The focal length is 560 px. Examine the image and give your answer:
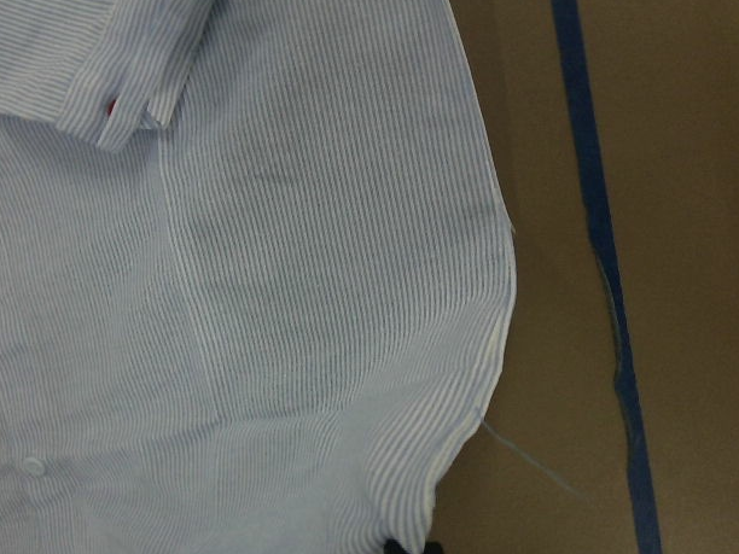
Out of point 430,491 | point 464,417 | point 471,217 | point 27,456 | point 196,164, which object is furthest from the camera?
point 27,456

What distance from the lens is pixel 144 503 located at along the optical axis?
0.29 m

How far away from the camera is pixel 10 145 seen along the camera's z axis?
0.28m

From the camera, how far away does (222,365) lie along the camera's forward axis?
271 millimetres

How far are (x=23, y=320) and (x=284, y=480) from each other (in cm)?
16.2

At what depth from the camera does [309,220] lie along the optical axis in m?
0.25

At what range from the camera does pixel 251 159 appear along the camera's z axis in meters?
0.26

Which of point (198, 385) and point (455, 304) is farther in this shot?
point (198, 385)

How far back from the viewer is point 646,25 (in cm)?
22.0

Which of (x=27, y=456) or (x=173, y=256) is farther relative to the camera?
(x=27, y=456)

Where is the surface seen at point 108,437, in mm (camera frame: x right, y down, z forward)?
(-135, 83, 288)

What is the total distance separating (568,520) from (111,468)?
0.747ft

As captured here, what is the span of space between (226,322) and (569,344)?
15.7 cm

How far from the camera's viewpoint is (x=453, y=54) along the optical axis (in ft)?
0.75

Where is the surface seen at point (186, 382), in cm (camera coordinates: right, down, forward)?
(-9.0, 5.2, 27.6)

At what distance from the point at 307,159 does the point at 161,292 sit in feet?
0.32

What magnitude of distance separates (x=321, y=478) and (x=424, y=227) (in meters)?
0.12

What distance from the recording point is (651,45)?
0.725ft

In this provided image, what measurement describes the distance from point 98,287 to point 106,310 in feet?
0.04

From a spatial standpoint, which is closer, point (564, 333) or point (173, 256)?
point (564, 333)

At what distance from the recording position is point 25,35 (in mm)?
263

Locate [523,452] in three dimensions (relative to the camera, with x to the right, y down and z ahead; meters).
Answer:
(0.070, 0.079, 0.254)

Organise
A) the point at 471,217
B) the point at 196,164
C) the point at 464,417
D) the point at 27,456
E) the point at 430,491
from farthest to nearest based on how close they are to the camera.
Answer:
the point at 27,456 > the point at 196,164 > the point at 471,217 > the point at 464,417 > the point at 430,491
